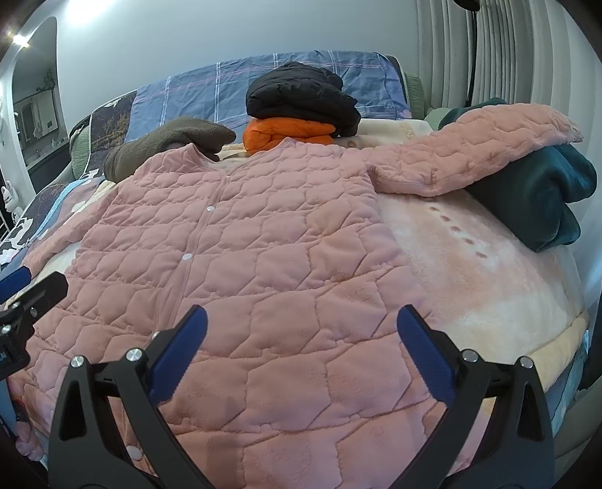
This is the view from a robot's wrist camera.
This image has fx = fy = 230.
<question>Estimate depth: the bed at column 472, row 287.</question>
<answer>6.7 inches</answer>
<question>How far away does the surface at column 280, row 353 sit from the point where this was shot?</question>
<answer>5.6 inches</answer>
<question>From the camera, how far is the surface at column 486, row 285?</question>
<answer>6.6 inches</answer>
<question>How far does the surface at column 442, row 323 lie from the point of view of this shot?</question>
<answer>5.9 inches</answer>
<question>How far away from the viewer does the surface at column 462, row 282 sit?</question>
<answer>6.9 inches</answer>
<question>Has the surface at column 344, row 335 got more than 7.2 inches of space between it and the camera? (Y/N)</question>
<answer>N</answer>
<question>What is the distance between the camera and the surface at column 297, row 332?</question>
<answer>6.0 inches</answer>
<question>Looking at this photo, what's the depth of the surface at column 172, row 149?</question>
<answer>16.5 inches</answer>
